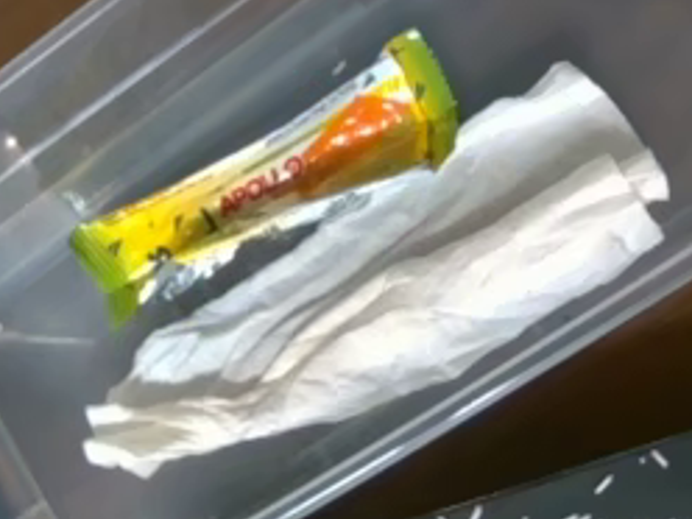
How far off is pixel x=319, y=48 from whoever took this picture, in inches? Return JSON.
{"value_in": 12.5}
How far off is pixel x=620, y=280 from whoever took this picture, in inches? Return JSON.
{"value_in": 10.9}
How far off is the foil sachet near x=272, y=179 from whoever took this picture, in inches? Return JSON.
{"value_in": 11.6}
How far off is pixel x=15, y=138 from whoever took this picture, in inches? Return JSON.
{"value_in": 11.7}
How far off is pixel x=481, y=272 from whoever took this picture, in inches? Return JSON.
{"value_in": 10.7}
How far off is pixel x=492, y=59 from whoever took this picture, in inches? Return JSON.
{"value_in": 12.0}
